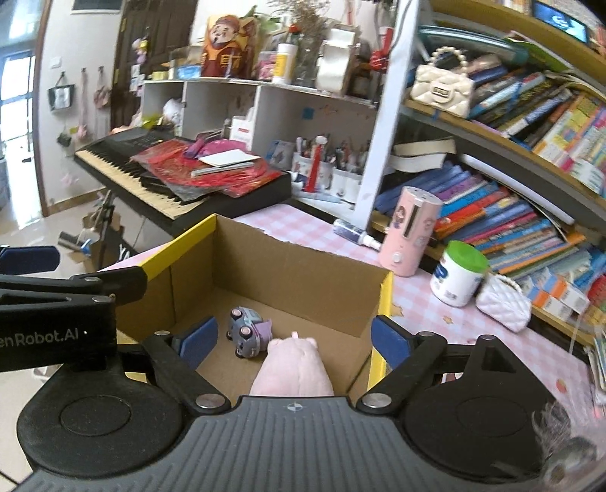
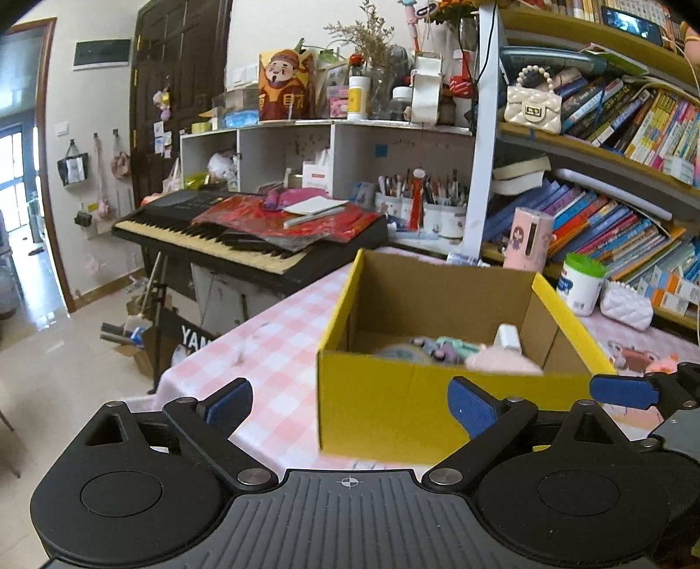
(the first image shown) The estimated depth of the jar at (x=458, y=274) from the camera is 45cm.
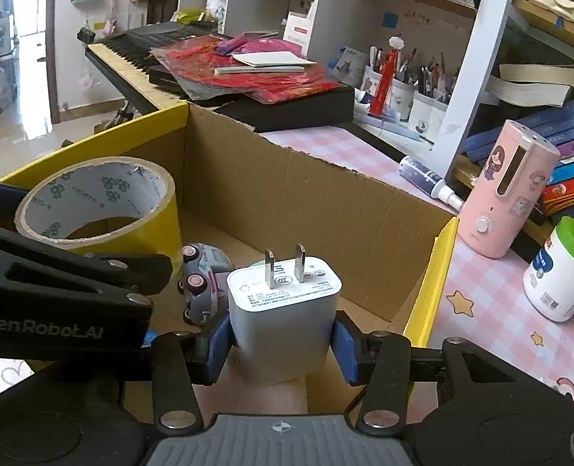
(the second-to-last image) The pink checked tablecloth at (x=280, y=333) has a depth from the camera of 44cm.
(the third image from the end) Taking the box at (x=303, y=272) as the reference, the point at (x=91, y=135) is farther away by 145cm.
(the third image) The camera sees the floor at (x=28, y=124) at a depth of 198cm.
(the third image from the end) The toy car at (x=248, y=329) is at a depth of 30cm.
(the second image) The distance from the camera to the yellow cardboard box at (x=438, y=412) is 23cm.
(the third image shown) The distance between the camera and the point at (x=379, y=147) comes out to 59cm.
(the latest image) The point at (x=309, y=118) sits 58cm from the camera.
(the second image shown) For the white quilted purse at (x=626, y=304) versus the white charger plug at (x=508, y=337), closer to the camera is the white charger plug.
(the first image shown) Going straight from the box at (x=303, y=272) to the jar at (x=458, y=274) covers 30cm.
